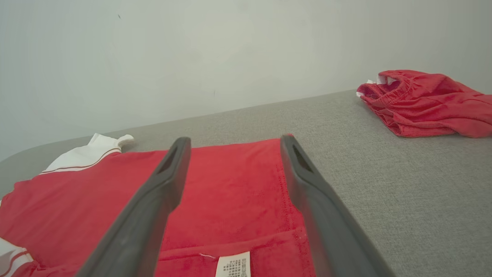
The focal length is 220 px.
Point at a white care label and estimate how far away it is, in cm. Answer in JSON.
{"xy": [234, 269], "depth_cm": 16.6}
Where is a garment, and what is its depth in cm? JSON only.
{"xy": [423, 104], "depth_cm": 28.7}
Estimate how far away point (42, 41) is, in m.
0.61
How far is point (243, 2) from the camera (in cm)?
54.1
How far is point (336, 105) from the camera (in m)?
0.41
